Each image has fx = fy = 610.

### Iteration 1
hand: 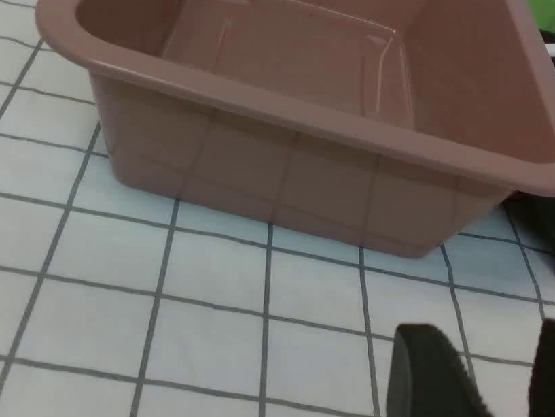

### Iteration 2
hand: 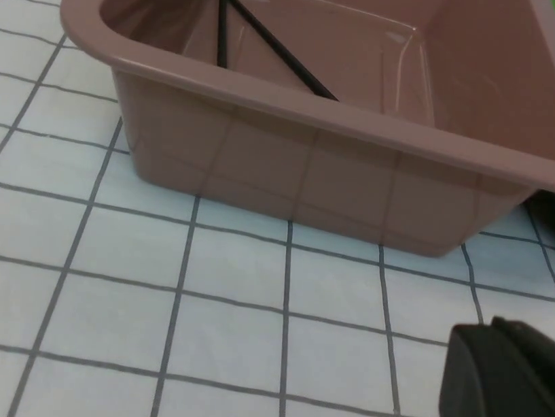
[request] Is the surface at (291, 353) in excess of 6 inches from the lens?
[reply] Yes
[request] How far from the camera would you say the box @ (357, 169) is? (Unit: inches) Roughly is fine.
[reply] 10 inches or so.
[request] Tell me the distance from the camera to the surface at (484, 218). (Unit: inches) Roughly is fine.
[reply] Estimated at 11 inches.
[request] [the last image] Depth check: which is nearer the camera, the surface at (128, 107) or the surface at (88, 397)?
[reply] The surface at (88, 397) is closer.
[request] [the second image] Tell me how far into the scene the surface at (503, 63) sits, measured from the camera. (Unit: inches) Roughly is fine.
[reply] I'd say 14 inches.
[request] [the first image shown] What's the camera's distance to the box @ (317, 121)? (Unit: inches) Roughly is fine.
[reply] I'd say 9 inches.
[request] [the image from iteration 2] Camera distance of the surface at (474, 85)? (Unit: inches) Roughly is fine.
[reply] The camera is 15 inches from the surface at (474, 85).
